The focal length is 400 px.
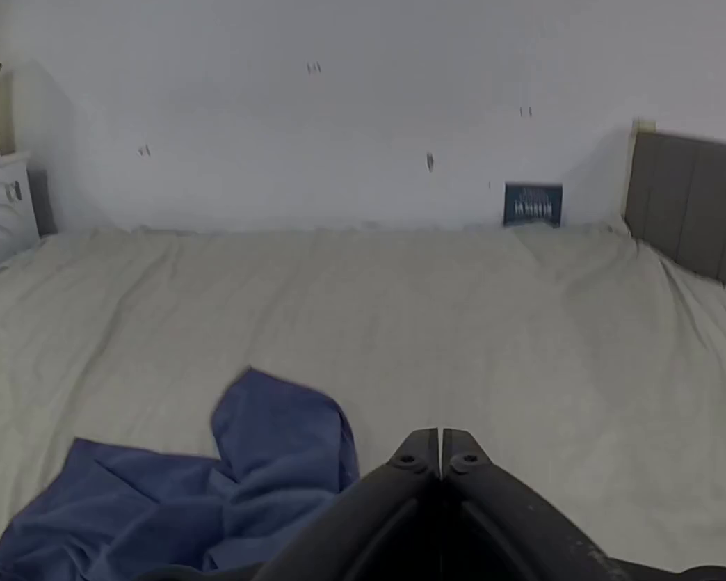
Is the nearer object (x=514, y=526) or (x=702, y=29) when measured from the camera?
(x=514, y=526)

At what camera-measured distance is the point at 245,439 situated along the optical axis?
0.382 metres

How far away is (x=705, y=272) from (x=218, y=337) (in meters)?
0.861

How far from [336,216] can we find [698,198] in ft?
3.145

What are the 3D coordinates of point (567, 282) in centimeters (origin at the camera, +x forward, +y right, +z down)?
(63.7, 36.1, -1.0)

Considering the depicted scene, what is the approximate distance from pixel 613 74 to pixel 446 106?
0.512m

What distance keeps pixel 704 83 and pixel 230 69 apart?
1481 mm

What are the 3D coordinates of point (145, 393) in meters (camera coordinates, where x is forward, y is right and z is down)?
(0.468, -0.289, 0.135)

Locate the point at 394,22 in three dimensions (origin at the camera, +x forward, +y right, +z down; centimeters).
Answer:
(91.7, 5.5, -72.8)

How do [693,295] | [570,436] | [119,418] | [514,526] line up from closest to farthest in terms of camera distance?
[514,526] < [570,436] < [119,418] < [693,295]

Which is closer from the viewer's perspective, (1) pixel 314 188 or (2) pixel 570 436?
(2) pixel 570 436

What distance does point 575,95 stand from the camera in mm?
906

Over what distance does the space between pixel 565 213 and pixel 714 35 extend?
0.812 meters

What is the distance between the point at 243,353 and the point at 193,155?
0.897m

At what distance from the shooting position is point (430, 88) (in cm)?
98.0

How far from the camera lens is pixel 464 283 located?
69.0cm

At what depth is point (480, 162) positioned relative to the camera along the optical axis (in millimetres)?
1041

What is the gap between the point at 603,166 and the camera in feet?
3.192

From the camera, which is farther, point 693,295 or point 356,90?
point 356,90

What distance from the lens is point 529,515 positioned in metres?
0.064

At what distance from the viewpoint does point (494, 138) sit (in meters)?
1.005

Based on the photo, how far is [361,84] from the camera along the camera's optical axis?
3.300 feet

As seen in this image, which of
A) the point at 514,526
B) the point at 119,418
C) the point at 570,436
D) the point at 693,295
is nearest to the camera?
the point at 514,526
